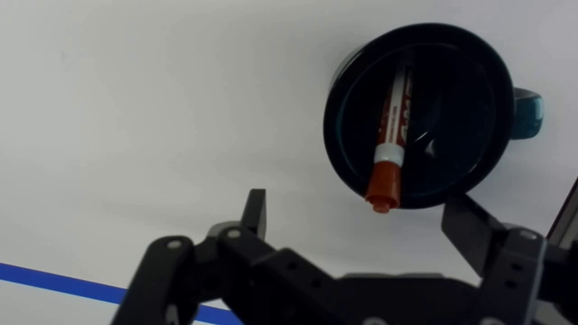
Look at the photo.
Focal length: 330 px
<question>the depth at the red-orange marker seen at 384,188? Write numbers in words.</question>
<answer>eighteen centimetres</answer>
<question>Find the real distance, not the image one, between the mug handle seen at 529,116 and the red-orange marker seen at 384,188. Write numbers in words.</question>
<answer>nine centimetres</answer>
